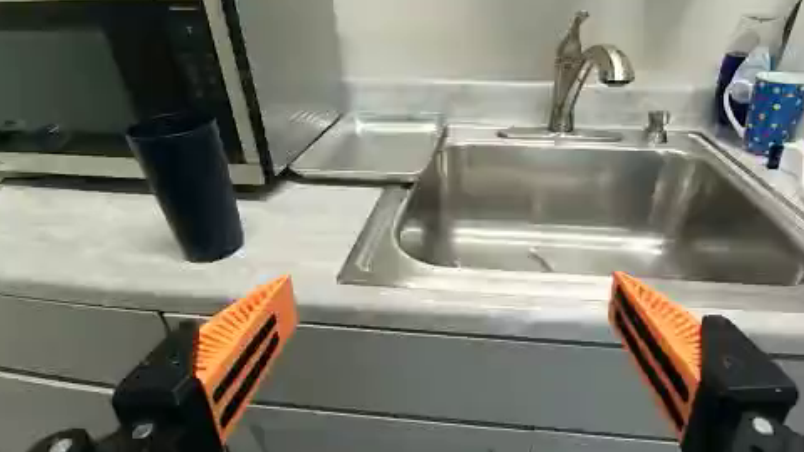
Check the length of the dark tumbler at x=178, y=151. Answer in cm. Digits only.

17.8

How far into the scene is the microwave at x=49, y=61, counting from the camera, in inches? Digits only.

21.1

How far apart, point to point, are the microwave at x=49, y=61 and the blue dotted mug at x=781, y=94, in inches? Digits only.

44.6

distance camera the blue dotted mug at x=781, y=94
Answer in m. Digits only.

0.687

